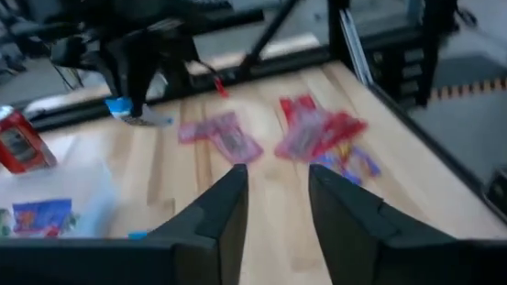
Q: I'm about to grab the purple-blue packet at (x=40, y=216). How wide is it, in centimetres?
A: 3.9
